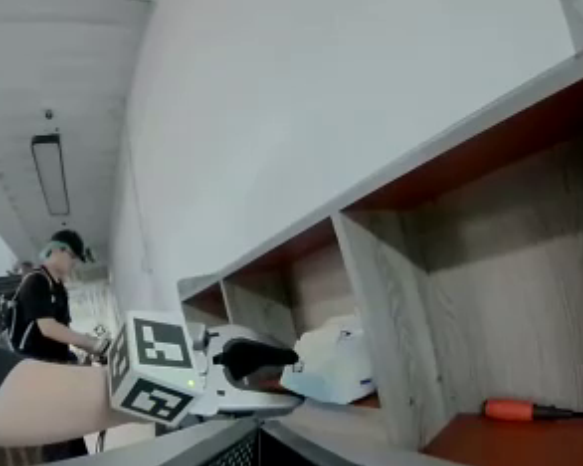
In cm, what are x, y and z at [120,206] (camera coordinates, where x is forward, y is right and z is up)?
(240.5, -149.2, 26.4)

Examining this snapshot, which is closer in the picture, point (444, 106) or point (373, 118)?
point (444, 106)

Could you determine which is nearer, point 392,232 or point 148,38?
point 392,232

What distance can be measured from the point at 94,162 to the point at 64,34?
126.8 centimetres

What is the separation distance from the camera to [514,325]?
27.7 centimetres

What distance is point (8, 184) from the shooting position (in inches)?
81.75

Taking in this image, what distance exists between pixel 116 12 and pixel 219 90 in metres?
1.23

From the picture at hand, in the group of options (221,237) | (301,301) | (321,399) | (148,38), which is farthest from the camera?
(148,38)

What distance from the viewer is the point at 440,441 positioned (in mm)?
265

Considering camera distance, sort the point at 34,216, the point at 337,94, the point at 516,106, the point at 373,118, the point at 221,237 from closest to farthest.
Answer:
the point at 516,106
the point at 373,118
the point at 337,94
the point at 221,237
the point at 34,216

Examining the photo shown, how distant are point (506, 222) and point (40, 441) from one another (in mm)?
544

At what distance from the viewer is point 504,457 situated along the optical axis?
202 mm

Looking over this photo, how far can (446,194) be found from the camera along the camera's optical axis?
1.113ft

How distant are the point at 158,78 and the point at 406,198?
1379 millimetres

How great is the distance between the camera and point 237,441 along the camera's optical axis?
0.279ft

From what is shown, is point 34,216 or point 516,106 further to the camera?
point 34,216

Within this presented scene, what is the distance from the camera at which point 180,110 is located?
41.42 inches

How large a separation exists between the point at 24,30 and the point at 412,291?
6.940 ft

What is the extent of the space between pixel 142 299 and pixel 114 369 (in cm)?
197.5

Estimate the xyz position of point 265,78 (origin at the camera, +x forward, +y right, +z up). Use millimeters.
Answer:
(620, -51, 333)

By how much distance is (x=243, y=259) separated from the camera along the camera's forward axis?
0.48 m

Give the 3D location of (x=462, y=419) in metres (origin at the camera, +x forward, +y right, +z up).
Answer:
(0.294, 0.208, -0.213)

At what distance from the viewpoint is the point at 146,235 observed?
1.66 metres
